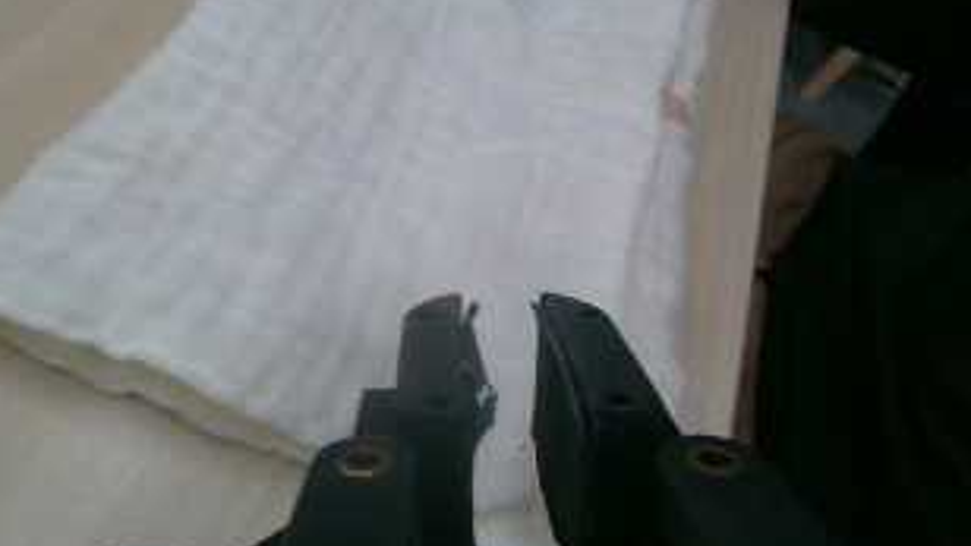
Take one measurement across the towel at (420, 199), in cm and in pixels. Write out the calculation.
Real size ~ 16.0 cm
Edges: (36, 161), (682, 226)
Size in the image = sqrt((682 - 36)**2 + (226 - 161)**2) = 649 px
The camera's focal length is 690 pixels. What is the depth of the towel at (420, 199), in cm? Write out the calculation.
Depth = focal length * real size / size in the image = 690 * 16.0 / 649 = 17.0 cm
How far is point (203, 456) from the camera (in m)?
0.127
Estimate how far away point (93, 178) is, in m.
0.149
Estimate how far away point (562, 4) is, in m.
0.225
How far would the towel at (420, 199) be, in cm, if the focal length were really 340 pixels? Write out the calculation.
Depth = focal length * real size / size in the image = 340 * 16.0 / 649 = 8.4 cm
